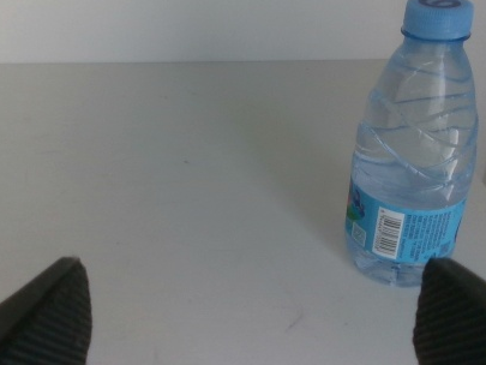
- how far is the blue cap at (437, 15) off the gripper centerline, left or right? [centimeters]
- 8.8 centimeters right, more or less.
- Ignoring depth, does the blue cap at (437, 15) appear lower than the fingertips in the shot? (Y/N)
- N.
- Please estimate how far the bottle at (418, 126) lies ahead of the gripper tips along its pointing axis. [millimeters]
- Close to 158 millimeters.
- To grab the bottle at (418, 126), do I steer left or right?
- Right, as far as I can tell.
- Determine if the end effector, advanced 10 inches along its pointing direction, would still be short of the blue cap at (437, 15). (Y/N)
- N.
